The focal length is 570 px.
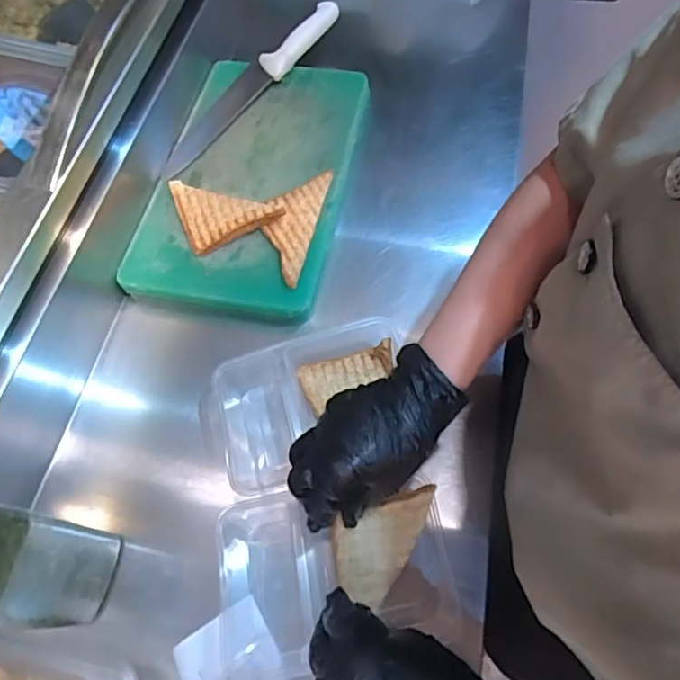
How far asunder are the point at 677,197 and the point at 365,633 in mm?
294

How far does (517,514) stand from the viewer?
0.333 m

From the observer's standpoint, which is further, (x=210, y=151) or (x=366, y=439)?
(x=210, y=151)

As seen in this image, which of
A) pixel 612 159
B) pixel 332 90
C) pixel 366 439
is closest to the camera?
pixel 612 159

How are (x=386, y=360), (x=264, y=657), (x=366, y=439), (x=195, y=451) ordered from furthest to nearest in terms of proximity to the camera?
(x=195, y=451) > (x=386, y=360) > (x=264, y=657) > (x=366, y=439)

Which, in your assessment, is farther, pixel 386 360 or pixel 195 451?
pixel 195 451

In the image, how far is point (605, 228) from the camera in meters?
0.260

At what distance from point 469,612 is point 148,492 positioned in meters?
0.309

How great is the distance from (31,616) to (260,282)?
12.20 inches

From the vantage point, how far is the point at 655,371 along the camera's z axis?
0.716 feet

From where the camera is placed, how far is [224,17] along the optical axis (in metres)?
0.966

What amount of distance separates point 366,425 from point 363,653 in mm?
133

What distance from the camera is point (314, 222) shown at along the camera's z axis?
0.566 m

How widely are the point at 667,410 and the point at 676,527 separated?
0.046 m

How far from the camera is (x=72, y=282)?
559mm

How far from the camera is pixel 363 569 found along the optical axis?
454 mm

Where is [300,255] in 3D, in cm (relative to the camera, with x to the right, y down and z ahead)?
(-3.8, -8.4, 54.9)

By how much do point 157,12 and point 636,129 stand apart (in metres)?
0.505

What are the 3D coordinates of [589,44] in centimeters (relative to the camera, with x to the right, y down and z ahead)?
(42.9, -50.8, 91.5)

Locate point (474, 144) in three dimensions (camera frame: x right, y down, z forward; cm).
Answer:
(15.7, -22.9, 63.7)

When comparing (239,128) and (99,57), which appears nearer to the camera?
(99,57)

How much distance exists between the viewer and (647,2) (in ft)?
2.775

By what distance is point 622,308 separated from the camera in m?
0.231
